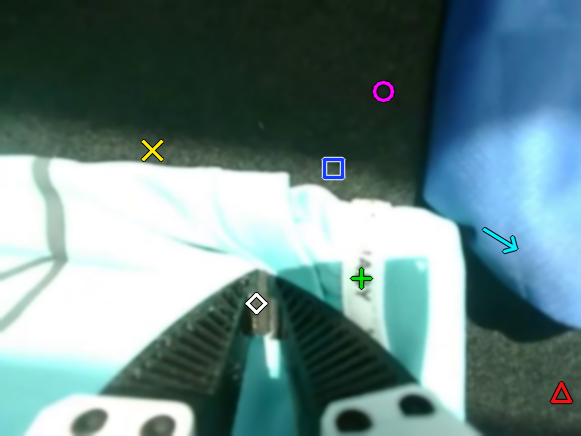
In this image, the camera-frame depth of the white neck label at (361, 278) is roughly 11.8 centimeters.
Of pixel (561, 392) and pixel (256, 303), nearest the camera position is pixel (256, 303).
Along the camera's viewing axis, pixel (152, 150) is 12.5 centimeters out.
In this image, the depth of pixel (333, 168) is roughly 12.4 centimeters.
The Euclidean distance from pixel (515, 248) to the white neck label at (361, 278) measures 4.0 centimeters.
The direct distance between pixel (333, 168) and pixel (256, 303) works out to 4.5 centimeters.
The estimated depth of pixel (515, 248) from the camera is 9.4 centimeters.
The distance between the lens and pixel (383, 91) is 12.0 centimeters.
